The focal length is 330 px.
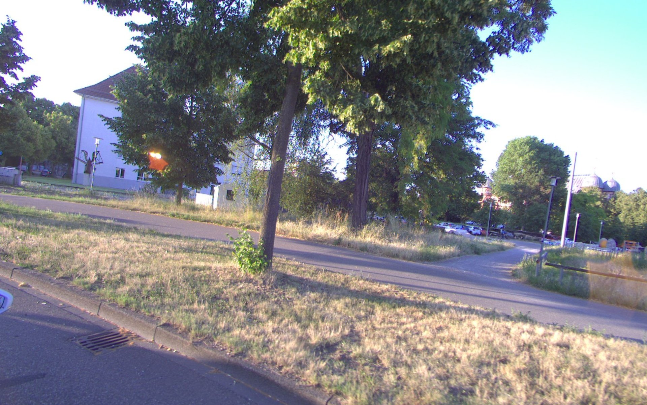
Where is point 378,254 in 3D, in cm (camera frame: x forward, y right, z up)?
(1133, 182, -142)

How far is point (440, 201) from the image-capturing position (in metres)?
22.1

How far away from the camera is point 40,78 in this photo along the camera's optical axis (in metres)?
9.68

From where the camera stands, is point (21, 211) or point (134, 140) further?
point (134, 140)

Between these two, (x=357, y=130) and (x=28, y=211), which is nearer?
(x=357, y=130)

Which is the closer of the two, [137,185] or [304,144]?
[304,144]

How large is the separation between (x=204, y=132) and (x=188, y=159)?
405 cm

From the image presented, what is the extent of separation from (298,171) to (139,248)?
55.4 ft

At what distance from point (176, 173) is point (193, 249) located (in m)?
9.58

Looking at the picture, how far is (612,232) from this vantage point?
71208 mm

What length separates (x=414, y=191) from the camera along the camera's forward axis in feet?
65.9

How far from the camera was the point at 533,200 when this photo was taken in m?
71.7

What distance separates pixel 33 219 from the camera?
32.1 feet

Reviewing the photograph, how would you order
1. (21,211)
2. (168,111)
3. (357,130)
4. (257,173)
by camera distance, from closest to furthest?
(357,130) < (21,211) < (168,111) < (257,173)

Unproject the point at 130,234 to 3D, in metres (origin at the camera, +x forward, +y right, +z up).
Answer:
(9.12, -5.32, -0.59)

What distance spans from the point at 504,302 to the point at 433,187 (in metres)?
17.2

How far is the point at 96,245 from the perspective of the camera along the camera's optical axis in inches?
284

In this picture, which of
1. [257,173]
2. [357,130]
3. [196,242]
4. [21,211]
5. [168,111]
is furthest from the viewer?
[257,173]

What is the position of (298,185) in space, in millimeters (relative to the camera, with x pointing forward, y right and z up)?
(22678, -1820, 1731)

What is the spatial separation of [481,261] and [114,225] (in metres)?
14.0

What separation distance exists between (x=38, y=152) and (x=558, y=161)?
10700 cm

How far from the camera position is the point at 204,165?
672 inches

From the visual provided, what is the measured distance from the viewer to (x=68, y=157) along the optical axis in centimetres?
7649
